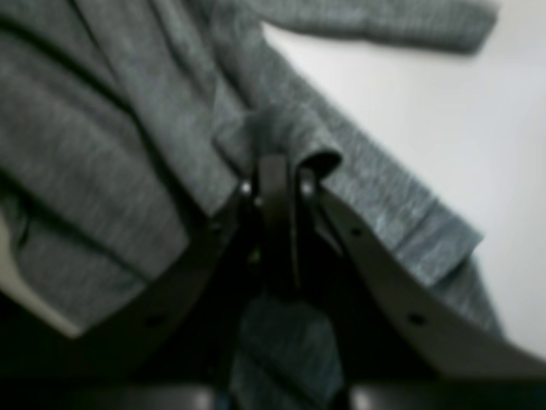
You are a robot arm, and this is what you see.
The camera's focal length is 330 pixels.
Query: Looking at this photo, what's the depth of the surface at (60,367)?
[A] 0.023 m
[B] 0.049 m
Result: B
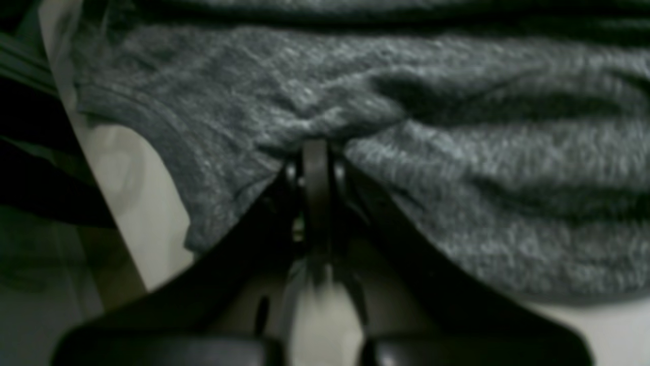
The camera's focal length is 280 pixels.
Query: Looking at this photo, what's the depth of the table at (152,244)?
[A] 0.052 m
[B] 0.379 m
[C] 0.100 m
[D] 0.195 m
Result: D
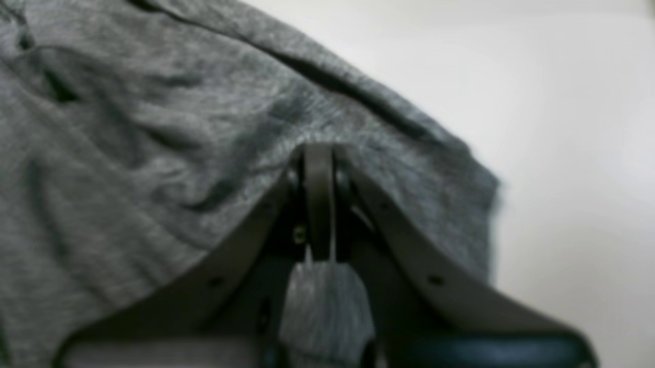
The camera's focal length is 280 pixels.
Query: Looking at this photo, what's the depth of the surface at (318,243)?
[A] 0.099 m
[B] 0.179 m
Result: A
